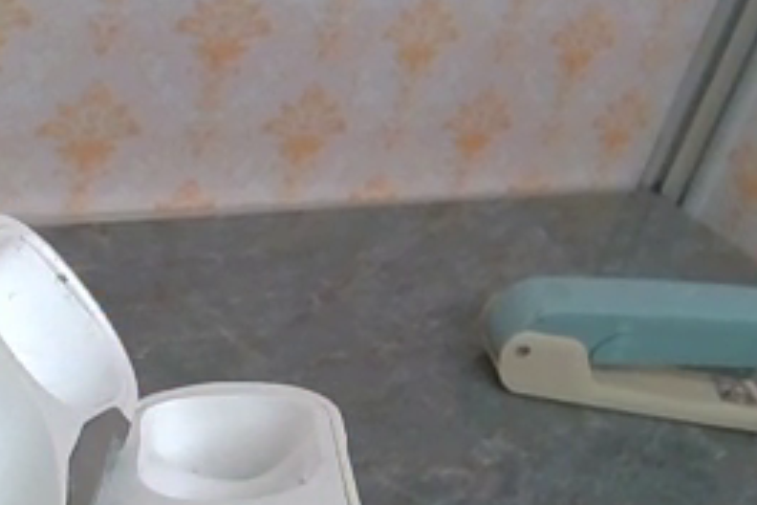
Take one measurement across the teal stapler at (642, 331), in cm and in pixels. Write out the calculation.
Physical size ≈ 6.5 cm
Edge pixels: (631, 410), (650, 280)
Size in pixels = √((650 − 631)² + (410 − 280)²) = 131 px
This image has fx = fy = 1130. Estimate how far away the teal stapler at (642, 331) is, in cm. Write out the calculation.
Depth = focal length × physical size / size in pixels = 1130 × 6.5 / 131 = 56.1 cm
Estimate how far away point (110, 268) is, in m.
0.57
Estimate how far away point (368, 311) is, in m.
0.59
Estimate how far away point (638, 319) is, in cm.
53.4
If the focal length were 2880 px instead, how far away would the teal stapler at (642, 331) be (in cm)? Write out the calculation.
Depth = focal length × physical size / size in pixels = 2880 × 6.5 / 131 = 142.9 cm
